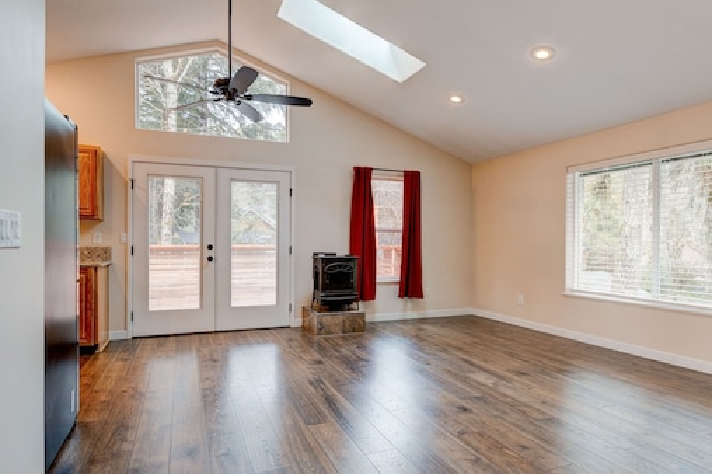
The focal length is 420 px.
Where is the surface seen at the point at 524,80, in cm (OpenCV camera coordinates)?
(171, -158, 421)

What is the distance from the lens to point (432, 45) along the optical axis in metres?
4.09

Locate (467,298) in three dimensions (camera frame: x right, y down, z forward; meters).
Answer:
(1.80, 0.99, 6.72)

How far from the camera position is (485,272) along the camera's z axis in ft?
21.3

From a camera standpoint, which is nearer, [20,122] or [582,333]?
[20,122]

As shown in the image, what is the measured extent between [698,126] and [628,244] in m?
1.32

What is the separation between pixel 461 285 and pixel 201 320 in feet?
12.9

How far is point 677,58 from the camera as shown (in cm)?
335

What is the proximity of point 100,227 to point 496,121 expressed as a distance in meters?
4.92

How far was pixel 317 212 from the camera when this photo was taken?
578 cm

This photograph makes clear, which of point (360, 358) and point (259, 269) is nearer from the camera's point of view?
point (360, 358)

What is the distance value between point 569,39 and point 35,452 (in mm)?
4405

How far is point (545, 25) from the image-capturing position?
339 centimetres

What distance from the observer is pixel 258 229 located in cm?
546

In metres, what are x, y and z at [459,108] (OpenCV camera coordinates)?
(1.28, -1.59, 5.16)

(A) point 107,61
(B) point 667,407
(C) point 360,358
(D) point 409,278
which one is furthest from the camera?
(D) point 409,278

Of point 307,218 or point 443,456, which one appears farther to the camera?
point 307,218

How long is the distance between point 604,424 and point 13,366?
3164 millimetres

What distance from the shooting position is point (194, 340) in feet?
16.0

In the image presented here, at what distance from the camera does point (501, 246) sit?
6.17 m

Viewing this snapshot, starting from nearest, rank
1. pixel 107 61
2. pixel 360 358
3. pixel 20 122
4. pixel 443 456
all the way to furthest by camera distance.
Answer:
pixel 20 122 < pixel 443 456 < pixel 360 358 < pixel 107 61

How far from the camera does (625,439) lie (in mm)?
2464

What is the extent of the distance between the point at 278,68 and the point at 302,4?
4.27 feet
